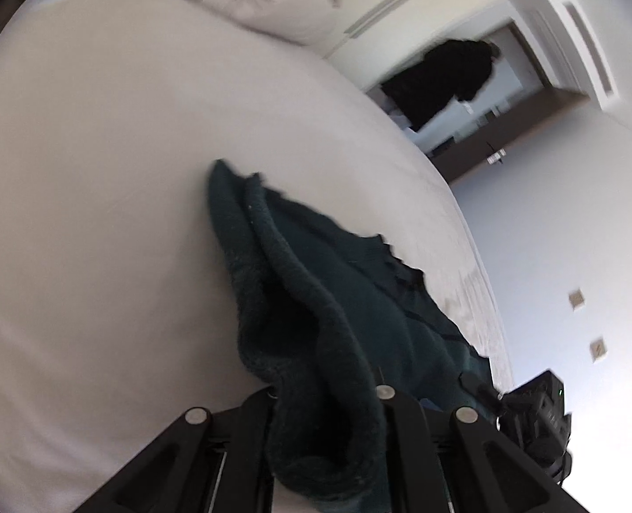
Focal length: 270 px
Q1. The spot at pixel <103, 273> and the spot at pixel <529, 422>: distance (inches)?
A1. approx. 12.0 inches

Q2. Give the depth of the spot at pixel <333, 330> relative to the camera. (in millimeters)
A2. approx. 102 millimeters

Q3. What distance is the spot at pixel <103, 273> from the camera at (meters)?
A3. approx. 0.103 meters

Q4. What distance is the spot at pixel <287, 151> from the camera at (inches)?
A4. approx. 11.2 inches

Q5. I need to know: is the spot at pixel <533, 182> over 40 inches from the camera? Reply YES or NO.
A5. YES

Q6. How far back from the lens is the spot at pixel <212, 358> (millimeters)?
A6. approx. 123 millimeters

